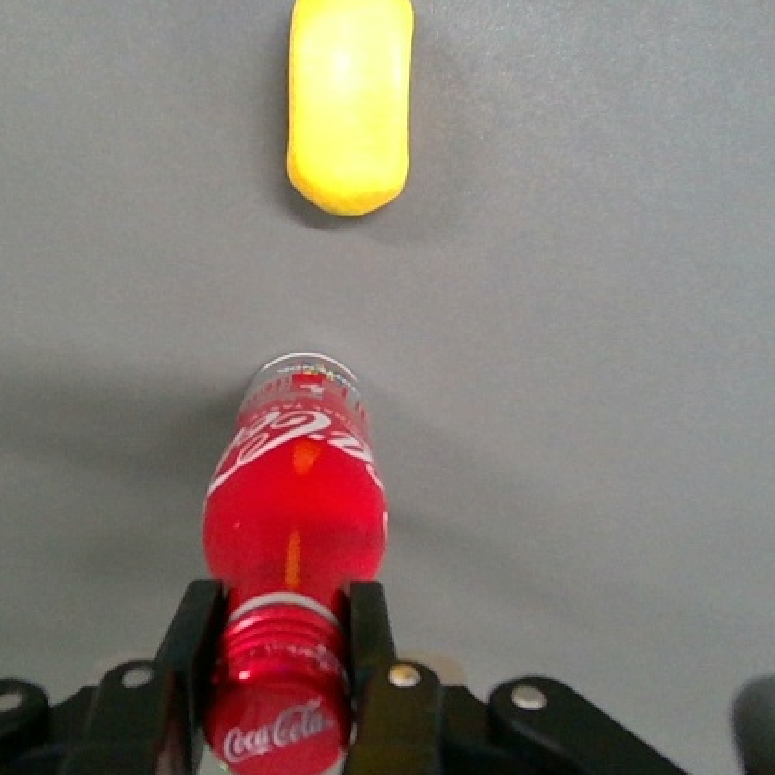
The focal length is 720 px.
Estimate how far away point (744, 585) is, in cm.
32.2
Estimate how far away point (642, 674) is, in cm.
33.3
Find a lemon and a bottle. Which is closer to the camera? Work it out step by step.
Lemon: at (352, 13), depth: about 22.6 cm
Bottle: at (295, 500), depth: about 16.9 cm
Compare the depths: 16.9 < 22.6
Closer to the camera: bottle
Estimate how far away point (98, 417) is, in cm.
30.4
